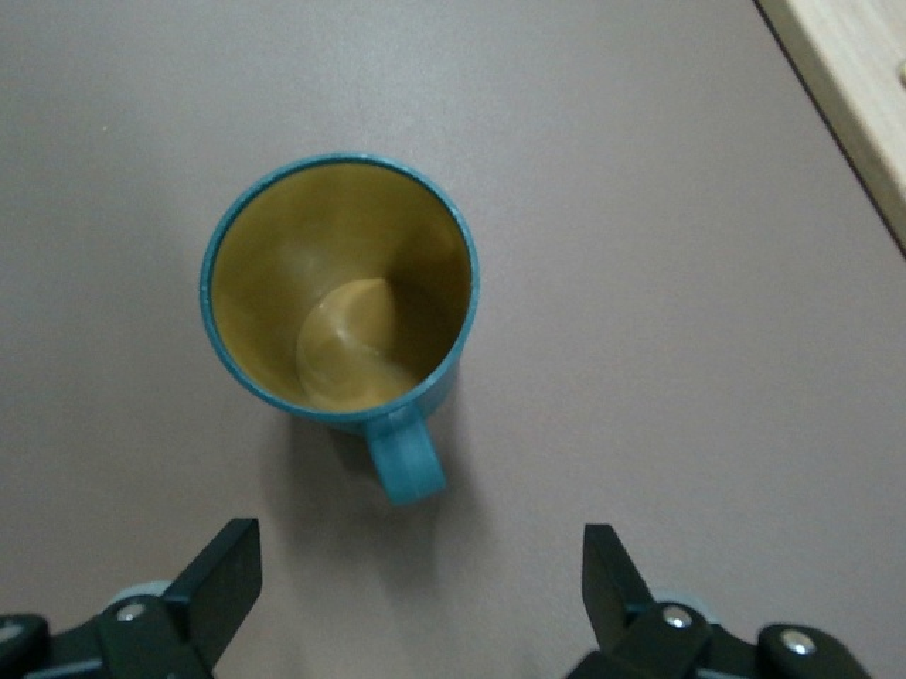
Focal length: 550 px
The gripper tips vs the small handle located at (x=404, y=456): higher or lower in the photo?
lower

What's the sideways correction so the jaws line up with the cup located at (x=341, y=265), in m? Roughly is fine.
left: 0.04 meters

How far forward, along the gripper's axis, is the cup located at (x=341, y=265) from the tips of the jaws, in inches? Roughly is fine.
3 inches

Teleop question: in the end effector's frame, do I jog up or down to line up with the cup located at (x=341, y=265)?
up

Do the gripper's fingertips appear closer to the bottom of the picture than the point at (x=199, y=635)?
no

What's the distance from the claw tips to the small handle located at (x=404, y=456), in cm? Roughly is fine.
3 centimeters

